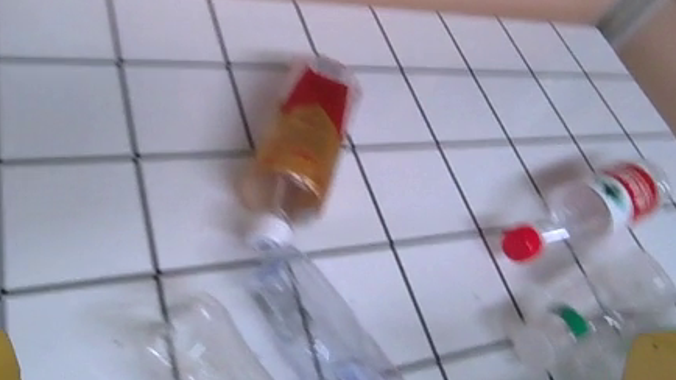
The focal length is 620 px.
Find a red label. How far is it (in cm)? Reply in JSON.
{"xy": [634, 179], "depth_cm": 60.0}
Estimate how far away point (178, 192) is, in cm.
47.9
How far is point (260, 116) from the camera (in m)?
0.56
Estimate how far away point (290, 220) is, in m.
0.46
